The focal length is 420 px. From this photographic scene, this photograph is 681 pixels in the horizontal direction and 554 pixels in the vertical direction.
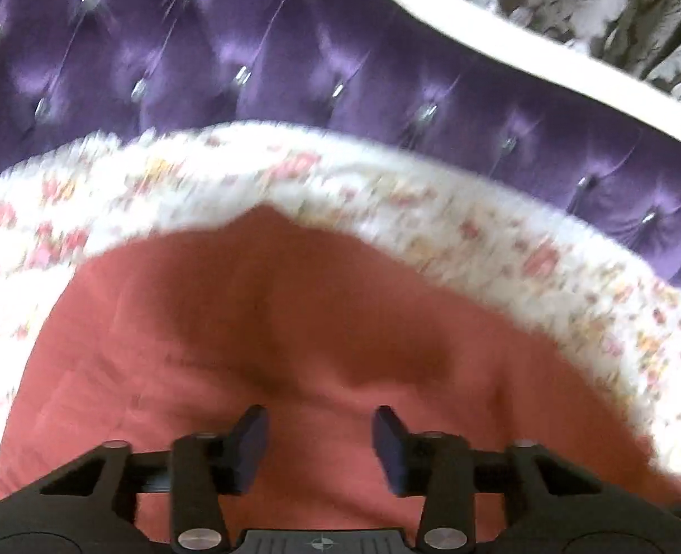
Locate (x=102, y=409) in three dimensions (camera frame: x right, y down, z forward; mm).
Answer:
(-123, 66, 182)

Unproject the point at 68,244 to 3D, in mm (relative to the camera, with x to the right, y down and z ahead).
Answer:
(-197, -29, 258)

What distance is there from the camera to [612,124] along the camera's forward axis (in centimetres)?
35.2

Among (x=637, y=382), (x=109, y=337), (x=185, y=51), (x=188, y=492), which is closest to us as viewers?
(x=188, y=492)

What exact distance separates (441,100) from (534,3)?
0.612 ft

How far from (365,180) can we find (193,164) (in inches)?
6.02

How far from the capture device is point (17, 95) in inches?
11.15

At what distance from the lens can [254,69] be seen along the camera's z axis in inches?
14.63

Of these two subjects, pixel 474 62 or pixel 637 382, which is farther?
pixel 474 62

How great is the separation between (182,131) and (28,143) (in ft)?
0.54

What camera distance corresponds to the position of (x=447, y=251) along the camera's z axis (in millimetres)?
330

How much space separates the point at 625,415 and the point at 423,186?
26.7 cm

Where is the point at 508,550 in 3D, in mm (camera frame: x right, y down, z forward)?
(28, 43, 53)

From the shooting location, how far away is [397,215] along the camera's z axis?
1.137ft

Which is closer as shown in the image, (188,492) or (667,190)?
(188,492)

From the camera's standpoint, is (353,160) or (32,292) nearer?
(32,292)

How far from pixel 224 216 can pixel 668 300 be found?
1.587ft

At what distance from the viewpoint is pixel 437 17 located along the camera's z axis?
35.0 cm

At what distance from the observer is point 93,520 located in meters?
0.06

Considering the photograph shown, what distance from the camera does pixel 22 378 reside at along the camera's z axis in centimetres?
18.1

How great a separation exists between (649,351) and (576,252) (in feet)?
0.41

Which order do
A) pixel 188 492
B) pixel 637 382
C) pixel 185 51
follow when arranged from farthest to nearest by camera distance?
pixel 185 51 → pixel 637 382 → pixel 188 492

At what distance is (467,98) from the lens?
381 mm
